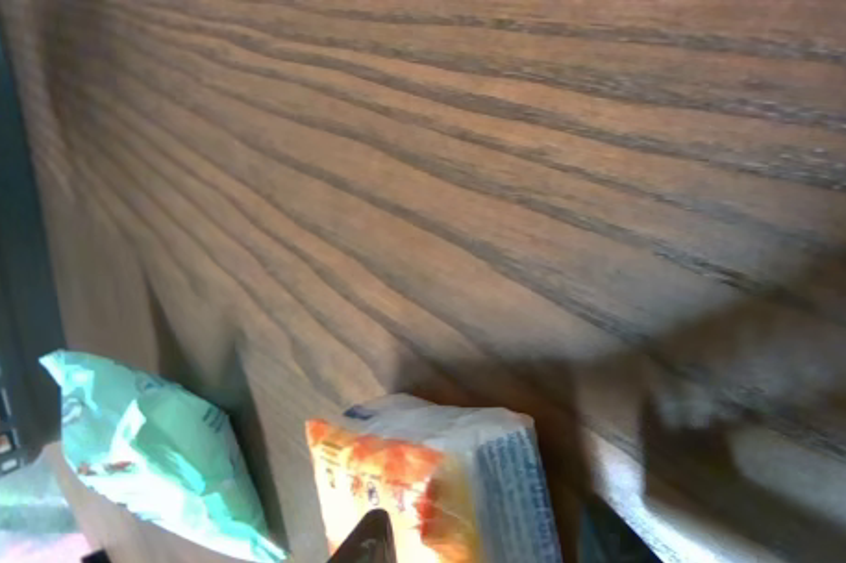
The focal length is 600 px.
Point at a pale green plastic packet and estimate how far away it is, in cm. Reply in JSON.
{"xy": [149, 445], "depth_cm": 20.4}
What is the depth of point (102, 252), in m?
0.32
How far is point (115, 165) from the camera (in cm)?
27.0
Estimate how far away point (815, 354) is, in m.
0.08
